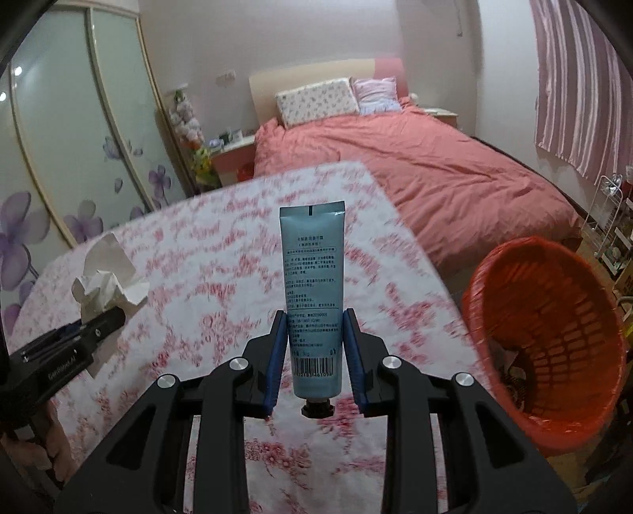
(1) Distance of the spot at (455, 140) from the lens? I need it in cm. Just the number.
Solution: 122.0
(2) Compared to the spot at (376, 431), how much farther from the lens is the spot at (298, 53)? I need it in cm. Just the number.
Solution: 152.3
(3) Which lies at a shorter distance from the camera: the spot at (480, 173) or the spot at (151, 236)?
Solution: spot at (151, 236)
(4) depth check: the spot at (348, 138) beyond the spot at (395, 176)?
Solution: Yes
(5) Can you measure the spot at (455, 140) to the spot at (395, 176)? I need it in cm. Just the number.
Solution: 72.6
